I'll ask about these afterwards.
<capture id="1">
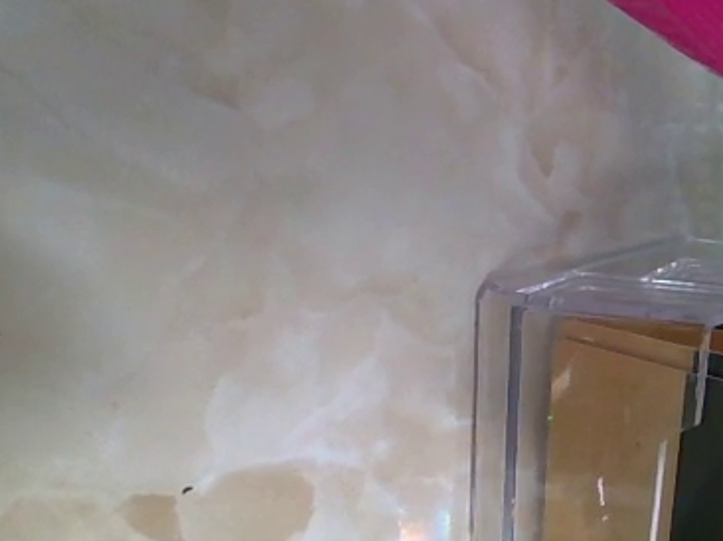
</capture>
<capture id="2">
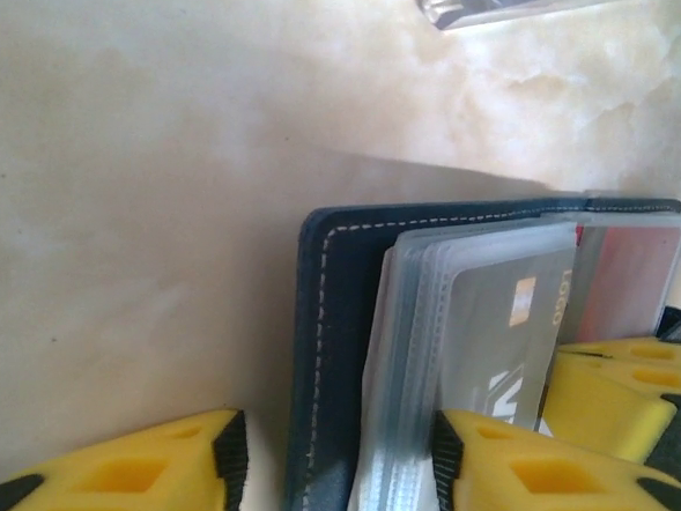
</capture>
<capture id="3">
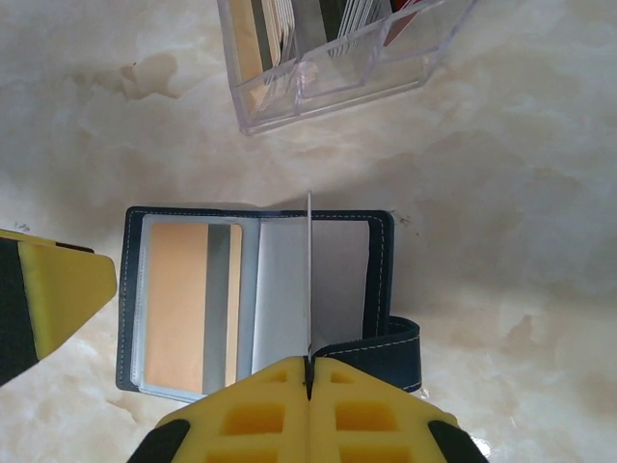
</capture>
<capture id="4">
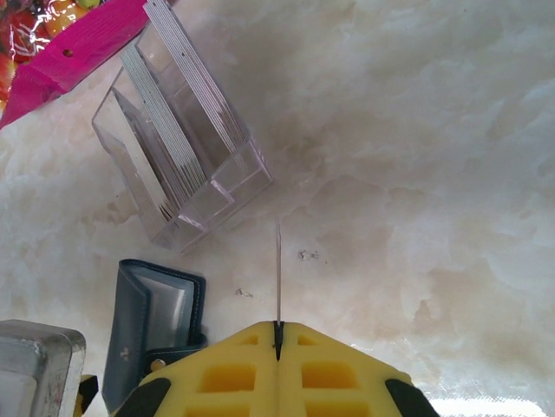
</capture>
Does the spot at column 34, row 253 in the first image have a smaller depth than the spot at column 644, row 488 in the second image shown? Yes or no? No
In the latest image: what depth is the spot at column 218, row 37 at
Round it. 25 cm
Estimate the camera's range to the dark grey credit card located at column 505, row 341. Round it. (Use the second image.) 10 cm
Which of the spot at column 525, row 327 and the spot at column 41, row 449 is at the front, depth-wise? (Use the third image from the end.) The spot at column 41, row 449
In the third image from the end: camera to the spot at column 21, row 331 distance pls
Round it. 7 cm
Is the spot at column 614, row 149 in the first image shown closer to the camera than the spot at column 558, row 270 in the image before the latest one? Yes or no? No
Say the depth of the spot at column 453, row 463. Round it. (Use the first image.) 18 cm
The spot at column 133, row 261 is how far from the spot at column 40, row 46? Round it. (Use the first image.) 3 cm
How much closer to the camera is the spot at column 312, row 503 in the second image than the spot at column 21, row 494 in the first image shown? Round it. 2 cm
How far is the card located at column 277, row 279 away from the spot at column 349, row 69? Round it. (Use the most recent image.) 14 cm
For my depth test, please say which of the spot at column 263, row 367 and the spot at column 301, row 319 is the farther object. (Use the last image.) The spot at column 301, row 319
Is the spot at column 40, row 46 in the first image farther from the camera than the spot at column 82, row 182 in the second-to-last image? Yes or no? No
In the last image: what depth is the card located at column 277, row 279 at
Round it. 22 cm
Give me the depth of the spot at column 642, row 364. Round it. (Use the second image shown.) 12 cm
